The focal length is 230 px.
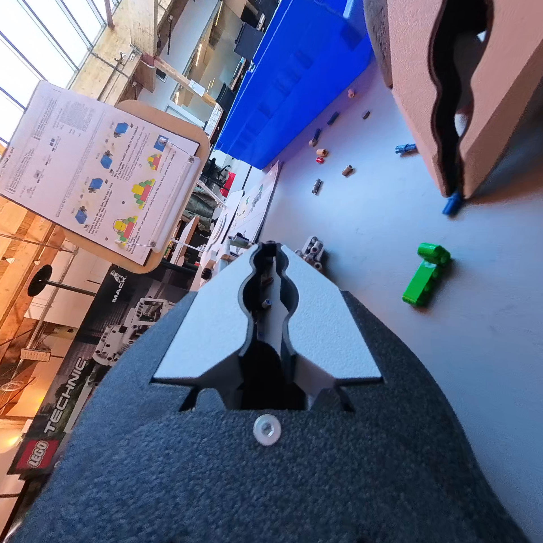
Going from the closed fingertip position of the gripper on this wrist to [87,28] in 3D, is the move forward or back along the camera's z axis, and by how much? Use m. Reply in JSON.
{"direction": "forward", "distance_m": 4.790}

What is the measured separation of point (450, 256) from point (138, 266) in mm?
527

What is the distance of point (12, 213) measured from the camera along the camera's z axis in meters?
4.26

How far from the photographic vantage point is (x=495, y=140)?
0.10 m

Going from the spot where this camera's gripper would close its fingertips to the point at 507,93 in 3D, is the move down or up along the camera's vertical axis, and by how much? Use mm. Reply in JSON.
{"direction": "up", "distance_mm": 52}

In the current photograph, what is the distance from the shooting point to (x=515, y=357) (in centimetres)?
8.4

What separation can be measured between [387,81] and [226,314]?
0.14 metres

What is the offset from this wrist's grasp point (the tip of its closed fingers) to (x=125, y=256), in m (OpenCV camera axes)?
(-0.312, -0.018, 0.334)

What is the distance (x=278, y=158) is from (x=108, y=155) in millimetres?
379

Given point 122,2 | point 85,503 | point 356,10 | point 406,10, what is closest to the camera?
point 85,503

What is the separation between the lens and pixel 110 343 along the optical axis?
443 mm

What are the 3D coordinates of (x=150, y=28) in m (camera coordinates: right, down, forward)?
(-2.610, -5.224, 4.907)

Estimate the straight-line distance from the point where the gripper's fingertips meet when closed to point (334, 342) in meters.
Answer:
0.09

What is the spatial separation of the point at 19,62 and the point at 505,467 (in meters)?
7.83

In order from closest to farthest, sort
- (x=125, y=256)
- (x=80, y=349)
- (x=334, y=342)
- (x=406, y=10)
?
(x=334, y=342) < (x=406, y=10) < (x=80, y=349) < (x=125, y=256)

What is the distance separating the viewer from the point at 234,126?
0.38 metres

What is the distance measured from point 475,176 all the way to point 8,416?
8.14 metres

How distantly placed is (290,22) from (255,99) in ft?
0.34

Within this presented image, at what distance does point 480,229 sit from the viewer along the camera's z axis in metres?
0.11

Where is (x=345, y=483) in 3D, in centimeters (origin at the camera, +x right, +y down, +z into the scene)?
(1.4, 3.9, 4.2)

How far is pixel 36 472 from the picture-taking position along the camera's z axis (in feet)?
1.20

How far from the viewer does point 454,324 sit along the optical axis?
0.10 m

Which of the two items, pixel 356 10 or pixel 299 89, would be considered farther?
pixel 299 89

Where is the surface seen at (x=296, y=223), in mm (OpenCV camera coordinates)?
(30, -56, 266)

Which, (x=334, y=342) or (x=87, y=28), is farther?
(x=87, y=28)

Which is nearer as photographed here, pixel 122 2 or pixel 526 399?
pixel 526 399

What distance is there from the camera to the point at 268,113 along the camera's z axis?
1.135 ft
